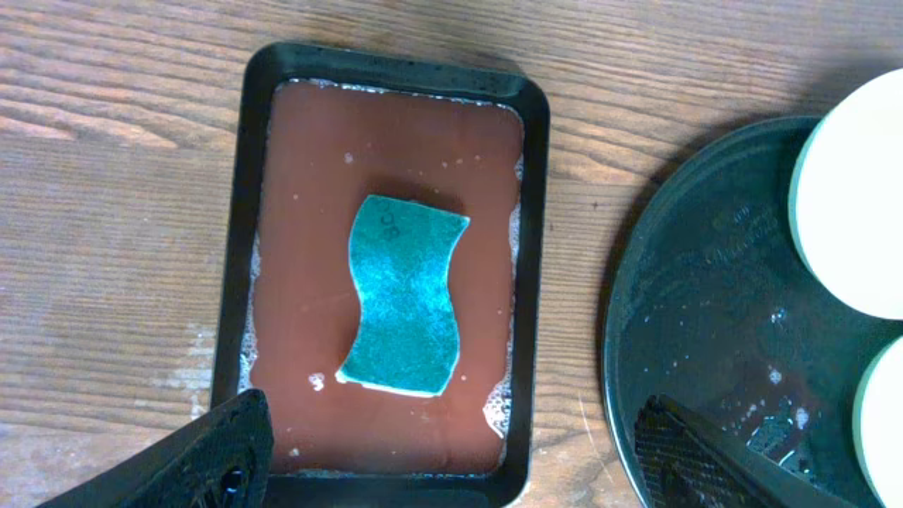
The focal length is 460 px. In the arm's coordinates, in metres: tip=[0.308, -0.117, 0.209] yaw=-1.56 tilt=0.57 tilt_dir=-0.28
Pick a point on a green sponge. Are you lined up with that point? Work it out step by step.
Green sponge: at (407, 294)
Going straight down, the gripper lands at: (397, 336)
Error right in the image ≈ 0.006 m
Error up in the image ≈ 0.026 m
Image right, in the arm's axes = (cos(yaw), sin(yaw)) = (cos(-1.56), sin(-1.56)) = (0.011, -1.000)
Image up, in the arm's axes = (-sin(yaw), cos(yaw)) = (1.000, 0.011)
Move = error right × image right + error up × image up = 0.006 × (0.011, -1.000) + 0.026 × (1.000, 0.011) = (0.026, -0.006) m
Goal = tip + move = (0.308, -0.117) + (0.026, -0.006) = (0.334, -0.123) m
Length of the move = √(0.026² + (-0.006)²) = 0.027 m
Lined up (within 0.02 m)? 0.027 ≥ 0.02, so no
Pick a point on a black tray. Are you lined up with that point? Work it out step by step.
Black tray: at (706, 282)
Going straight down, the gripper lands at: (397, 336)
Error right in the image ≈ 0.228 m
Error up in the image ≈ 0.037 m
Image right, in the arm's axes = (cos(yaw), sin(yaw)) = (cos(-1.56), sin(-1.56)) = (0.011, -1.000)
Image up, in the arm's axes = (-sin(yaw), cos(yaw)) = (1.000, 0.011)
Move = error right × image right + error up × image up = 0.228 × (0.011, -1.000) + 0.037 × (1.000, 0.011) = (0.040, -0.228) m
Goal = tip + move = (0.308, -0.117) + (0.040, -0.228) = (0.348, -0.345) m
Length of the move = √(0.040² + (-0.228)²) = 0.231 m
Lined up (within 0.02 m)? 0.231 ≥ 0.02, so no
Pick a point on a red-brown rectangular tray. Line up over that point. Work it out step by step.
Red-brown rectangular tray: at (295, 212)
Going straight down, the gripper lands at: (397, 336)
Error right in the image ≈ -0.066 m
Error up in the image ≈ 0.079 m
Image right, in the arm's axes = (cos(yaw), sin(yaw)) = (cos(-1.56), sin(-1.56)) = (0.011, -1.000)
Image up, in the arm's axes = (-sin(yaw), cos(yaw)) = (1.000, 0.011)
Move = error right × image right + error up × image up = -0.066 × (0.011, -1.000) + 0.079 × (1.000, 0.011) = (0.078, 0.067) m
Goal = tip + move = (0.308, -0.117) + (0.078, 0.067) = (0.386, -0.050) m
Length of the move = √(0.078² + 0.067²) = 0.103 m
Already lined up (within 0.02 m)? 0.103 ≥ 0.02, so no
